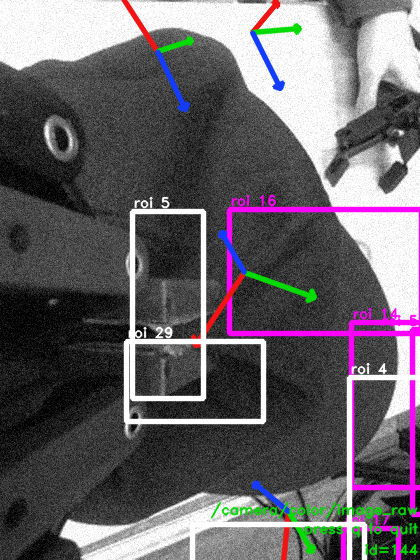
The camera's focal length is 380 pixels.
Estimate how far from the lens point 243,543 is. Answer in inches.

Point 243,543 sits about 53.5 inches away.

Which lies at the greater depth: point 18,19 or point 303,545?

It's point 303,545.

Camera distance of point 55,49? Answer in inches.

Close to 14.8 inches.

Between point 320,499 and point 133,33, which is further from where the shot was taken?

Point 320,499, I'd say.

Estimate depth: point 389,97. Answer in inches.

That's 17.7 inches.

